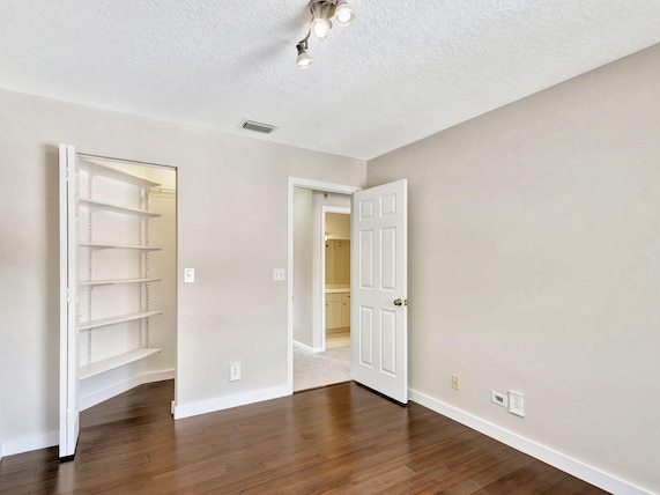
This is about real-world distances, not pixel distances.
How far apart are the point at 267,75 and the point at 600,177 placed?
2.10 m

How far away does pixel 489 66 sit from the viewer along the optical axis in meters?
2.04

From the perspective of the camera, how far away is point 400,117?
277 centimetres

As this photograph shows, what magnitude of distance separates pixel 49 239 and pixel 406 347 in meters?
2.94

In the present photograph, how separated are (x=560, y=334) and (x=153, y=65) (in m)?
3.00

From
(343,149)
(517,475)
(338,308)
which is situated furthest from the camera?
(338,308)

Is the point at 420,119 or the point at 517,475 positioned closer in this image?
the point at 517,475

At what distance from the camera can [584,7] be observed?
156 centimetres

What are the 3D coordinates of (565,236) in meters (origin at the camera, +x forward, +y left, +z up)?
(2.20, -1.50, 0.07)

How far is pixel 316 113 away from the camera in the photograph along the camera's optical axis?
2.72 metres

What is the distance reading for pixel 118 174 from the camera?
10.3ft

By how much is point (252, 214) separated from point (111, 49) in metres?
1.65

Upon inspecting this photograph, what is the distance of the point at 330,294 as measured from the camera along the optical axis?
6.04 m

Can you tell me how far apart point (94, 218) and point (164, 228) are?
0.77 meters

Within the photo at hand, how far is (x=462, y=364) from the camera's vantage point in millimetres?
2842

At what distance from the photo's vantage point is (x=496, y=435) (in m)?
2.56

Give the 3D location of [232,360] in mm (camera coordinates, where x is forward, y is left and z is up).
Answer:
(3149, 879, -1022)

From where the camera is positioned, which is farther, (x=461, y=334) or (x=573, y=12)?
(x=461, y=334)

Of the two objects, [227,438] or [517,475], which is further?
[227,438]

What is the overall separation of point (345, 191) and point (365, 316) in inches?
53.9

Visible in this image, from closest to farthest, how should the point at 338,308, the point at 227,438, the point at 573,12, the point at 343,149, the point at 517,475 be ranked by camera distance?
the point at 573,12 → the point at 517,475 → the point at 227,438 → the point at 343,149 → the point at 338,308

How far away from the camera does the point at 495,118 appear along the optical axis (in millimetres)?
2628

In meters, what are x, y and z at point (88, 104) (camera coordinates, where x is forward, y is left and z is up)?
(2.57, 1.78, 1.05)
